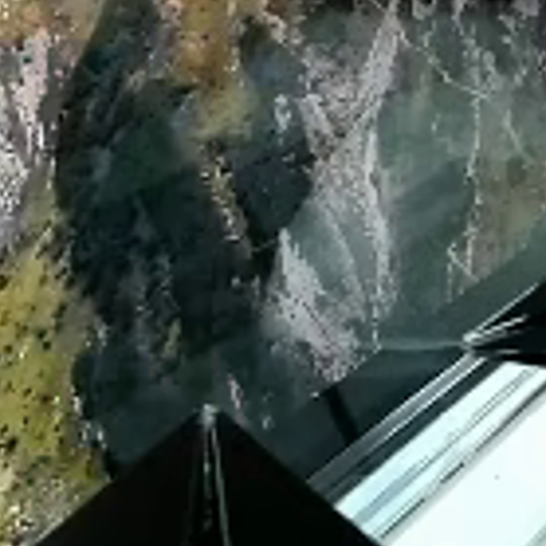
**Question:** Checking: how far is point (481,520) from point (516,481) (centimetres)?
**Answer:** 4.8

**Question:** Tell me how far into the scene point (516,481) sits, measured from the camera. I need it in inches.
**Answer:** 28.2

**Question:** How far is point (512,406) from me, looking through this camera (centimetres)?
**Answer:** 73.3

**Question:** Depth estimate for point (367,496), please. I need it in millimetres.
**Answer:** 634

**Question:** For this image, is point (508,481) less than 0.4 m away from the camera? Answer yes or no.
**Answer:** No

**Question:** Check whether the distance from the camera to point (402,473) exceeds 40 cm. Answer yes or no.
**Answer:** Yes

